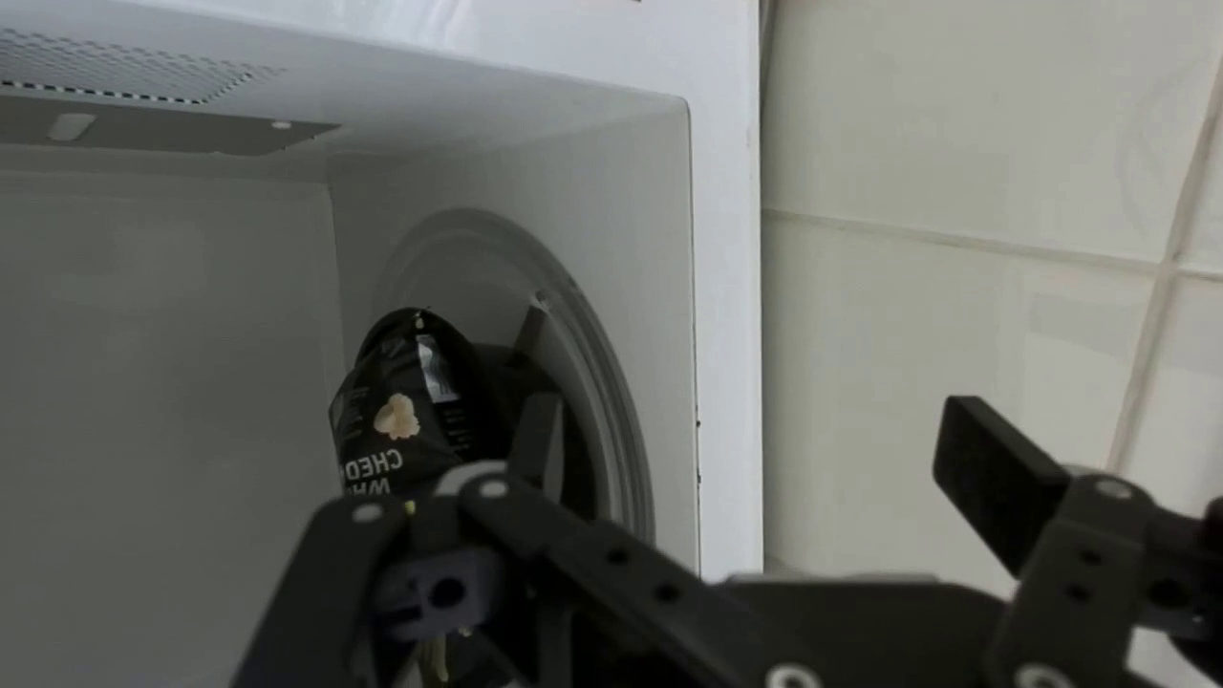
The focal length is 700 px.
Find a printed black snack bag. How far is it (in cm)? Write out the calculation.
Location: (418, 407)
Edges: (334, 437), (483, 368)
Span in pixels = sqrt((483 - 334)^2 + (437 - 368)^2) = 164 px
Physical span ≈ 7.2 cm
Depth = focal length * physical span / span in pixels = 700 * 7.2 / 164 = 30.7 cm
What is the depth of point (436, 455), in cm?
30.3
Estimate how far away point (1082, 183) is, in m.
0.218
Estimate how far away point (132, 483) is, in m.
0.450
